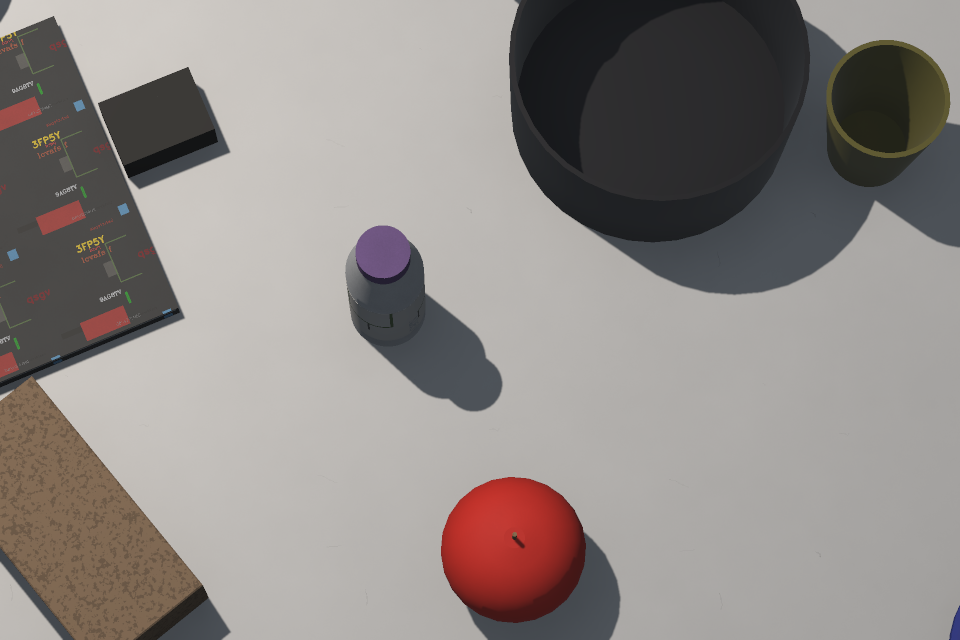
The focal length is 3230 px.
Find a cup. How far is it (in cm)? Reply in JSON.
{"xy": [883, 110], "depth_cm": 190.4}
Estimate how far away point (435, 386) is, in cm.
187.0
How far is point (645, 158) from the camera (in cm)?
190.0
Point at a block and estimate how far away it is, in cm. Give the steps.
Position in the image: (158, 122)
Opposite edges: (113, 140), (203, 104)
Size in pixels = sqrt((203 - 113)**2 + (140 - 104)**2) = 97 px
Physical size ~ 5.6 cm
Distance = focal length * physical size / size in pixels = 3230 * 5.6 / 97 = 186.5 cm
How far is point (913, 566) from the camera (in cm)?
184.5
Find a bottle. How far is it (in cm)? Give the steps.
Position in the image: (385, 287)
Opposite edges: (347, 288), (424, 283)
Size in pixels = sqrt((424 - 347)**2 + (288 - 283)**2) = 77 px
Physical size ~ 4.3 cm
Distance = focal length * physical size / size in pixels = 3230 * 4.3 / 77 = 180.4 cm
